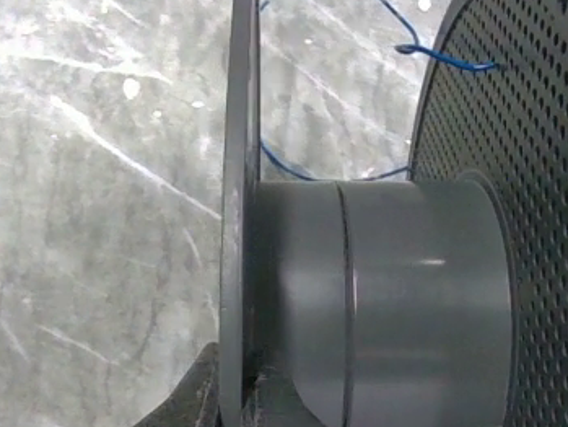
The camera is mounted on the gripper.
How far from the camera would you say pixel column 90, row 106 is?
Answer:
Roughly 11.8 inches.
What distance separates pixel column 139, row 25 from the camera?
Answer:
Roughly 12.2 inches.
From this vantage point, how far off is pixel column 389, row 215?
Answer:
Roughly 7.0 inches.
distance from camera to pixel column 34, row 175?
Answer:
Roughly 11.5 inches.
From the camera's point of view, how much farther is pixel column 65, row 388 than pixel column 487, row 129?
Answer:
Roughly 3.9 inches.
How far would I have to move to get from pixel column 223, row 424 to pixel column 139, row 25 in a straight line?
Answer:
Roughly 9.6 inches.
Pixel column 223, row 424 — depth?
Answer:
Roughly 3.9 inches.
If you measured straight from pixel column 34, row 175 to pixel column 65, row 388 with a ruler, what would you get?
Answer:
Roughly 3.5 inches.
